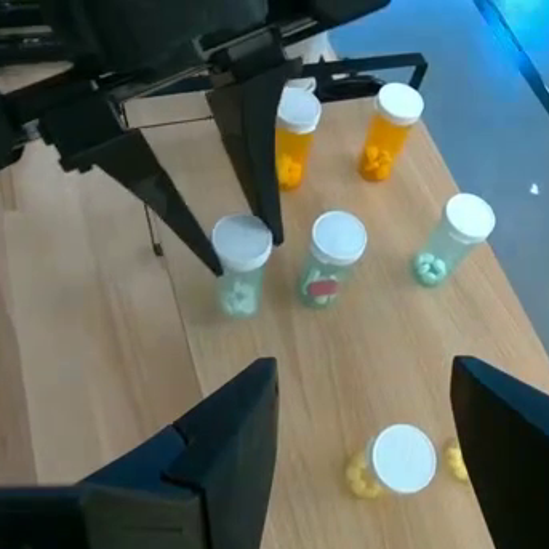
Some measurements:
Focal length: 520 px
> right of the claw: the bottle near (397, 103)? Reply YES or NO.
YES
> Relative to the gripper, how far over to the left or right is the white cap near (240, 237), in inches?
Something like 1.9 in to the left.
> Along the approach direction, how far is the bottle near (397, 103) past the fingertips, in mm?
Looks like 214 mm.
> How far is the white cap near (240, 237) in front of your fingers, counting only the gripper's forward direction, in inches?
I'd say 4.9 in.
